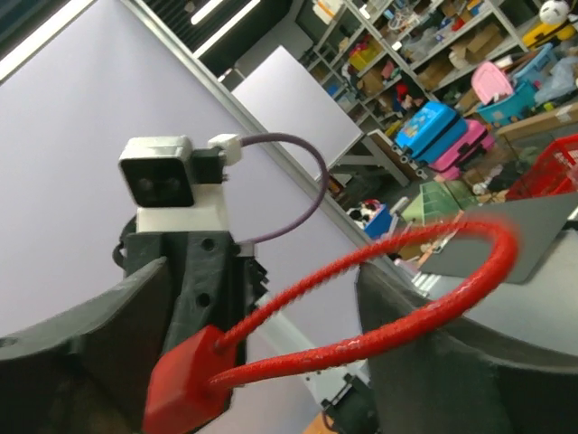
more distant of pixel (x=331, y=225) / pixel (x=432, y=135): pixel (x=432, y=135)
camera range to pixel (x=9, y=206) (cm): 72.9
pixel (x=558, y=336) vs pixel (x=285, y=366) nearer: pixel (x=285, y=366)
